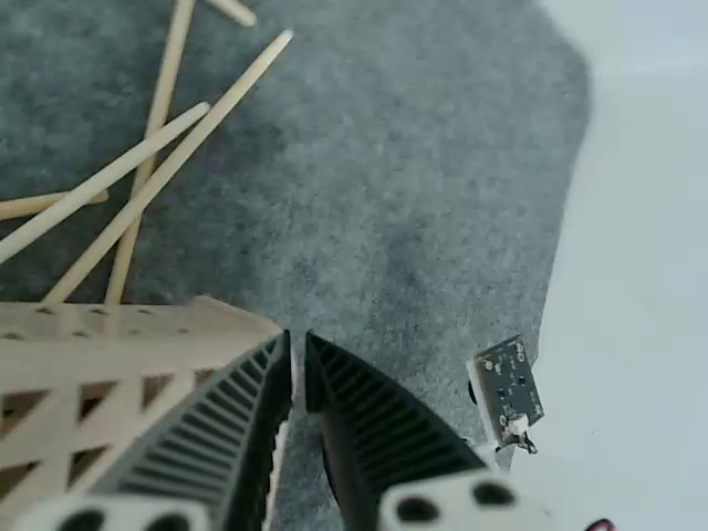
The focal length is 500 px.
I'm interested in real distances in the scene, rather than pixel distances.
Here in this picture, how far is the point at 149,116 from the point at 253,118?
46mm

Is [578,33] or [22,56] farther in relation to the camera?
[578,33]

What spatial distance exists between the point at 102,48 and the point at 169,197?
61mm

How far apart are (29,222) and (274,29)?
0.134 m

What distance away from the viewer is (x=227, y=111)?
217 mm

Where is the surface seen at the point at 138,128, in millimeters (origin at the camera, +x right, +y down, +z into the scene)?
(-79, -51, 196)

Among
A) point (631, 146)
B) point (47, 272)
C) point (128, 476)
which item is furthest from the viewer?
point (631, 146)

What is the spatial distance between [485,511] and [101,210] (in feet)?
0.556

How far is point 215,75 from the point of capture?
0.215m

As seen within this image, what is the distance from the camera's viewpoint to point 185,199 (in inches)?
8.21

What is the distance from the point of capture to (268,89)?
0.756 feet

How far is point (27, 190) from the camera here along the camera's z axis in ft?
0.577

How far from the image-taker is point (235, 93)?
21.9 centimetres

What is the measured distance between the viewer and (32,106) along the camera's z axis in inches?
7.08

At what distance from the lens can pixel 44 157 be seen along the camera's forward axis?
0.180 meters

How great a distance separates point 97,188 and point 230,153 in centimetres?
5.7

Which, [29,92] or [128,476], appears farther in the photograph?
[29,92]

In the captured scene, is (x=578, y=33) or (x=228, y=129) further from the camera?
(x=578, y=33)

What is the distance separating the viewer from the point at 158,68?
202 mm

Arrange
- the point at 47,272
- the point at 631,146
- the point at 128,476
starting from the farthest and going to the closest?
1. the point at 631,146
2. the point at 47,272
3. the point at 128,476

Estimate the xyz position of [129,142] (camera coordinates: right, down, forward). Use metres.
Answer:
(-0.081, -0.045, 0.194)

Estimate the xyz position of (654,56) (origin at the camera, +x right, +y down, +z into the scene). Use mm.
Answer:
(262, -170, 421)

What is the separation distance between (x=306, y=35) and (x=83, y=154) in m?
0.118
